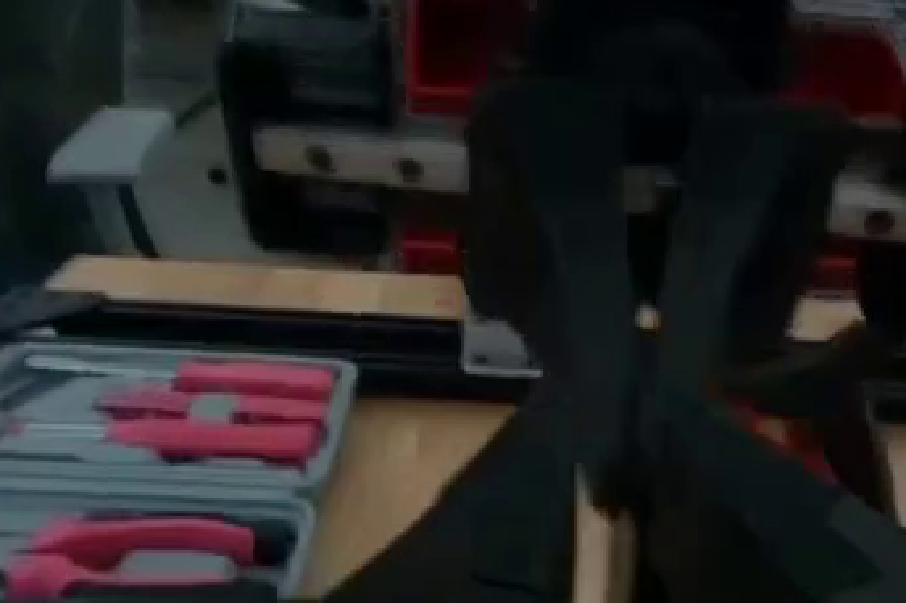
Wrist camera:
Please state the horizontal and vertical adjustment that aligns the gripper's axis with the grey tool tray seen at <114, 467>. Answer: Go 21.4 cm left and 17.3 cm down.
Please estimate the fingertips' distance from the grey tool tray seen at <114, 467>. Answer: I'd put it at 37.4 cm.
